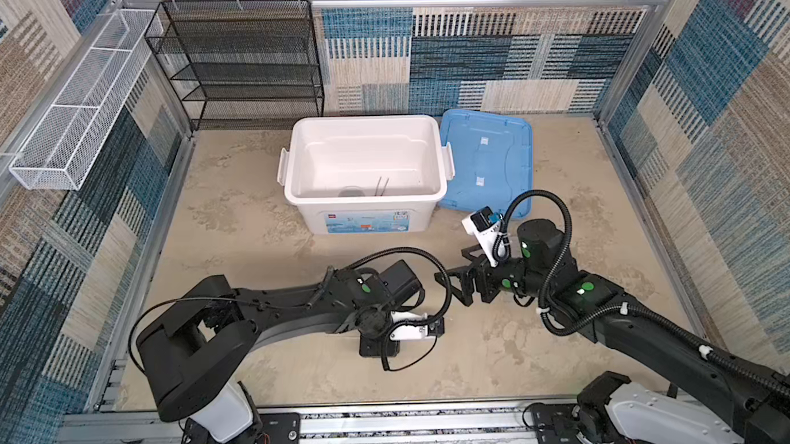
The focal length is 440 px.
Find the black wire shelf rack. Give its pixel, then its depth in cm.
(226, 61), 111.7 cm
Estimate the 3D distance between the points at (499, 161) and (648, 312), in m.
0.617
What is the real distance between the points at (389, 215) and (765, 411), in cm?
62.8
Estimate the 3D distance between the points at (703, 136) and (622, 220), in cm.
25.0
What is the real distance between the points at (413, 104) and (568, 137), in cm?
44.0
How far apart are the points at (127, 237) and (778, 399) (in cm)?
110.0
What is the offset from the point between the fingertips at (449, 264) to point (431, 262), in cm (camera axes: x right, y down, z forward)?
-4.5, -2.4, -9.2
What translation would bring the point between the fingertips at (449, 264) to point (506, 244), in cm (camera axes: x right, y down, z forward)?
8.0, -5.3, -8.8
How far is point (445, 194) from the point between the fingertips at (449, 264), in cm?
14.0
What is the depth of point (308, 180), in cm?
111.2
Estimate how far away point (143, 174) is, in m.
1.047
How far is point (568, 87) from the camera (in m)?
1.223
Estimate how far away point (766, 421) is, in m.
0.406
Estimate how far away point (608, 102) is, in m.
1.230
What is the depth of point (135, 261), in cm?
99.9
